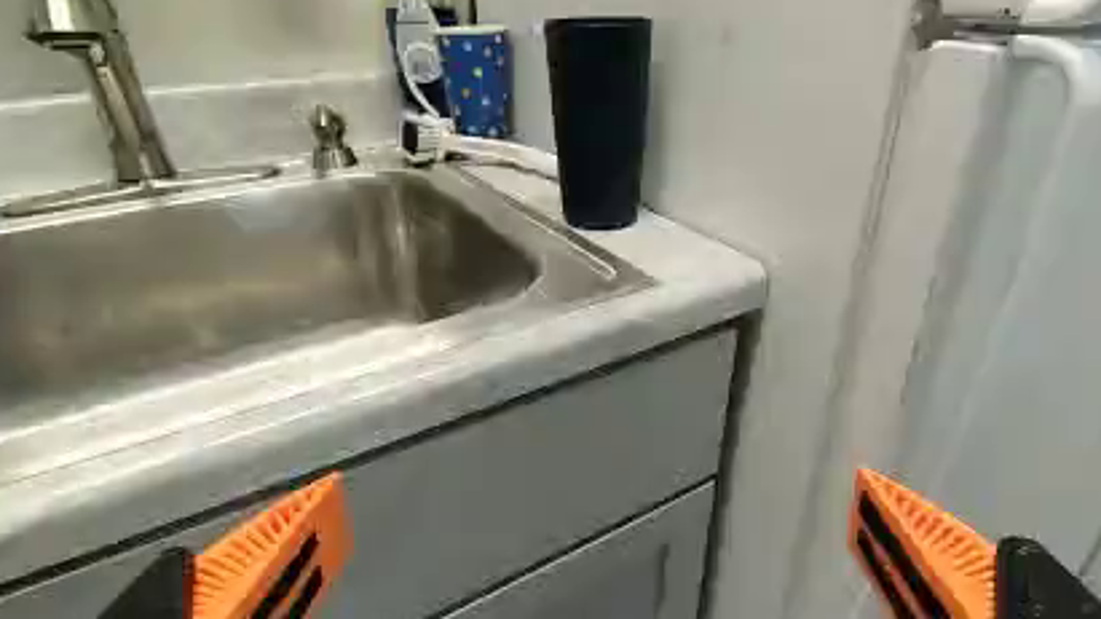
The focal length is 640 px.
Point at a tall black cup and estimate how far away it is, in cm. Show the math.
Position in the image: (596, 119)
Opposite edges: (553, 123), (646, 123)
Size in pixels = 646 − 553 = 93 px
Physical size ≈ 7.7 cm
Distance from the camera = focal length × physical size ÷ size in pixels = 640 × 7.7 ÷ 93 = 53.0 cm
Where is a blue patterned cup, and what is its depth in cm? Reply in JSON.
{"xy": [480, 79], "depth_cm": 74.4}
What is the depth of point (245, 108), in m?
0.761
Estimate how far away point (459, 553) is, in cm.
44.4
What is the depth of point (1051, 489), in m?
0.697
